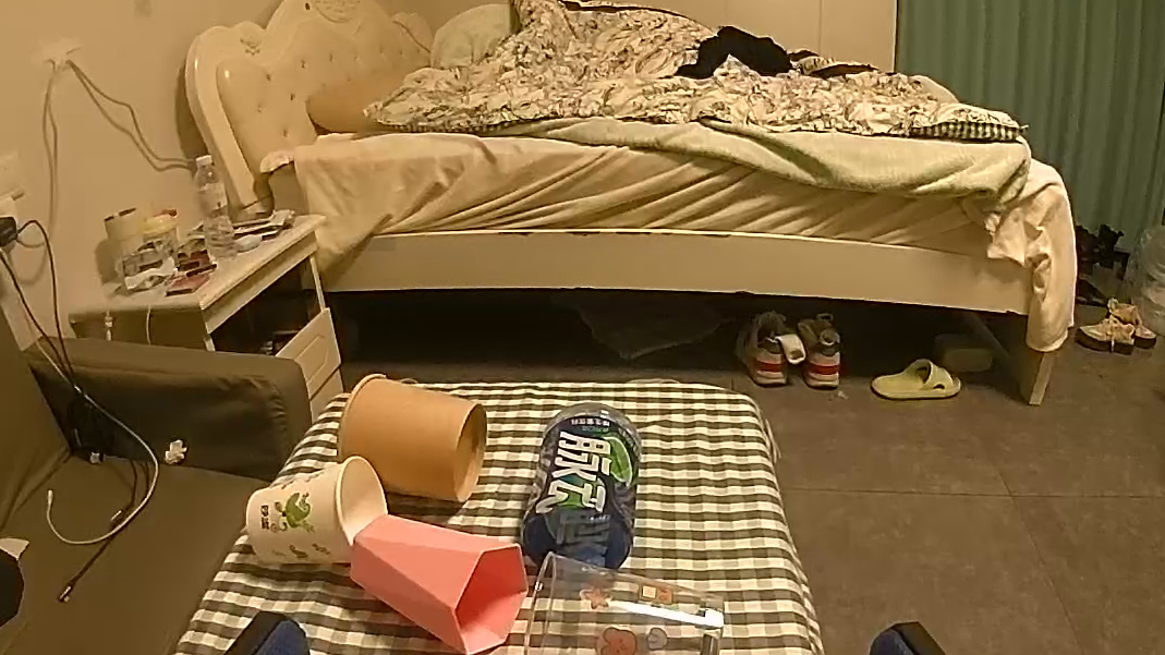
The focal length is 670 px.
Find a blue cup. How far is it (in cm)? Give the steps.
Position in the image: (584, 487)
Edges: (535, 483), (637, 493)
Span in the image = √((637 − 535)² + (493 − 483)²) = 102 px
Real span ≈ 6.3 cm
Depth = focal length × real span ÷ span in the image = 670 × 6.3 ÷ 102 = 41.4 cm
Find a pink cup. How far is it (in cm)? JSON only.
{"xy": [440, 580], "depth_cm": 34.4}
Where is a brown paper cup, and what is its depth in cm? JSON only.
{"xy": [413, 436], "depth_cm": 44.2}
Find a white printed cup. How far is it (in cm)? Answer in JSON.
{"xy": [315, 512], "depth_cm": 38.6}
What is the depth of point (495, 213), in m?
1.418
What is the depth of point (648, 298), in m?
1.760
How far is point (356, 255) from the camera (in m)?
1.490
